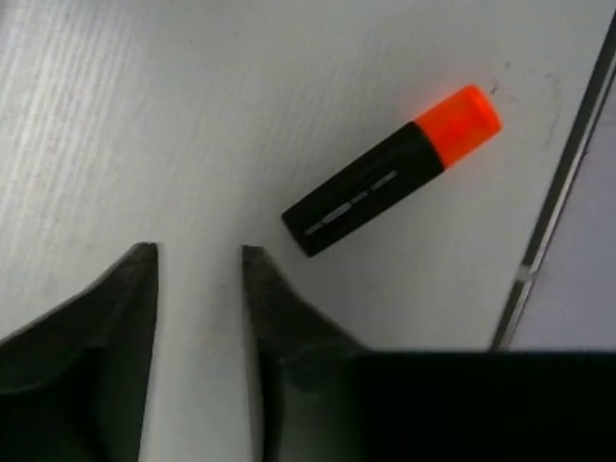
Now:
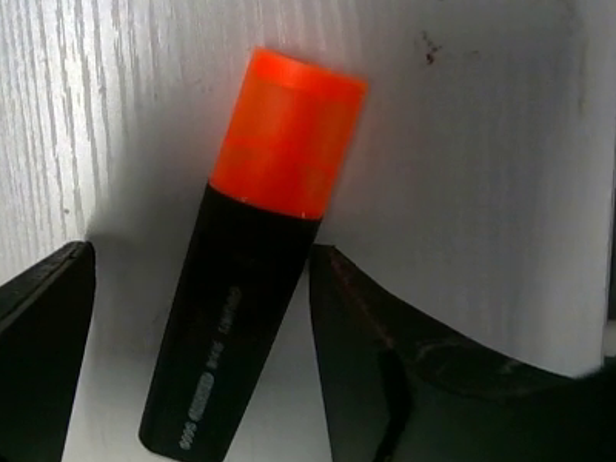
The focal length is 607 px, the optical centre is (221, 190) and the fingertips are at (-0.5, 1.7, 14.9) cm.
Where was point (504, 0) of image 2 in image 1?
[531, 81]
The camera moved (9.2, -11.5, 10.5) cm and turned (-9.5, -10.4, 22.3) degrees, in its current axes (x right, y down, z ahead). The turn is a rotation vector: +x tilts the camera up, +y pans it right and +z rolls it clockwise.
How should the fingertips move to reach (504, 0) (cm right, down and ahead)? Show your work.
Same point in image 1: (531, 81)
Lens distortion: small
With the camera's turn undone = (531, 81) rotated by (9.5, 10.4, -22.3) degrees = (609, -201)
Disparity in y = -201 − 0 = -201 px
Pixels from centre = -201 − 190 = -391 px
Depth = (focal length × move down − pixels from centre × move ahead) / disparity = (607 × (-11.5) − (-391) × 10.5) / (-201) = (-6980.5 − (-4105.5)) / (-201) = -2875 / (-201) = 14.3 cm
Right of the camera = (x − centre x) × depth / focal length = (504 − 221) × 14.3 / 607 = 6.7 cm
Down from the camera = (y − centre y) × depth / focal length = (0 − 190) × 14.3 / 607 = -4.5 cm
From the fingertips = (right, down, depth) − fingertips = (6.7, -4.5, 14.3) − (-0.5, 1.7, 14.9) = (7.2, -6.2, -0.6) cm
Between the fingers? no
